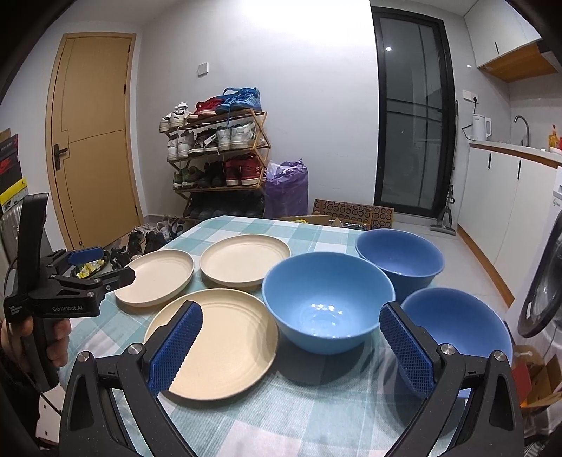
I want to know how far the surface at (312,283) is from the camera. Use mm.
337 millimetres
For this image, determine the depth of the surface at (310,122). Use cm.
113.0 centimetres
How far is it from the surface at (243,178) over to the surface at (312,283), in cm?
94.7 centimetres
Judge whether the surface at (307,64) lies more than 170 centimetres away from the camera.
No
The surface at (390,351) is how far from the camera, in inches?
10.0 inches
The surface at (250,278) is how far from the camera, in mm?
421 millimetres
